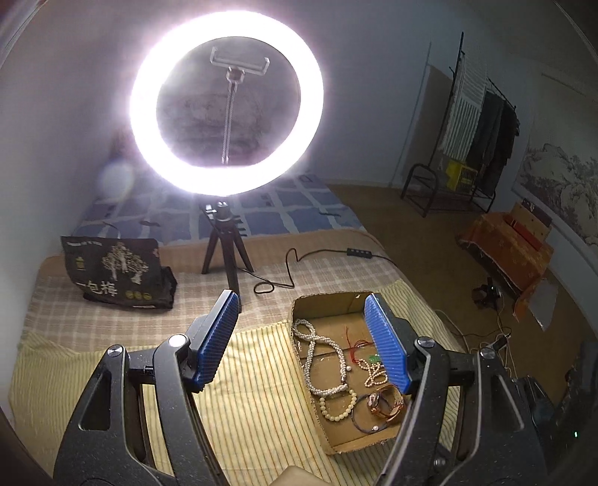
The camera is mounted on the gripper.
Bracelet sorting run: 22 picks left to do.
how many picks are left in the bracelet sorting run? There are 22 picks left.
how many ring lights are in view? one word One
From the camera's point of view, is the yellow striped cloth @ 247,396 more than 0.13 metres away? Yes
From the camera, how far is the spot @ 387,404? 0.28 metres from the camera.
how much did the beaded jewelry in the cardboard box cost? Can't tell the price of the jewelry from a photo.
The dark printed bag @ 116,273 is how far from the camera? It's roughly 0.31 metres from the lens.
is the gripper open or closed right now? It's open, the two blue-padded jaws are apart.
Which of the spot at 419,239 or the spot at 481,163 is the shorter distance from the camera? The spot at 419,239, I think.
